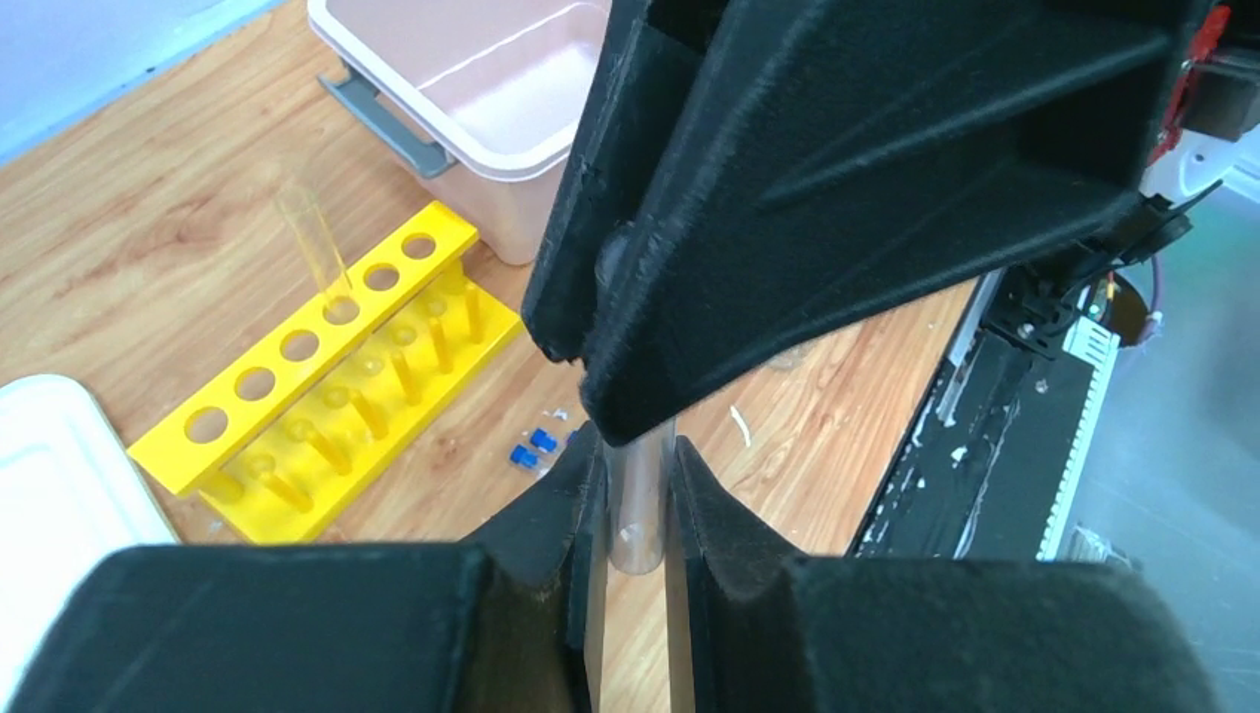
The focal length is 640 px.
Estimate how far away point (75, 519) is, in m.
0.39
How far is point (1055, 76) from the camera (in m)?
0.07
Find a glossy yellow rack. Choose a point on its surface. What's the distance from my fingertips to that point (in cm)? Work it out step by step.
Where the fingertips would meet: at (638, 443), depth ≈ 14.9 cm
Glossy yellow rack: at (274, 464), depth ≈ 41.7 cm
Forward = object depth - fingertip depth = 41.7 - 14.9 = 26.8 cm
Right of the fingertips ≈ -23.9 cm
Down from the fingertips ≈ 4.8 cm
Straight-line distance = √(forward² + right² + down²) = √(26.8² + (-23.9)² + 4.8²) = 36.2 cm
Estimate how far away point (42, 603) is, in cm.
37.3
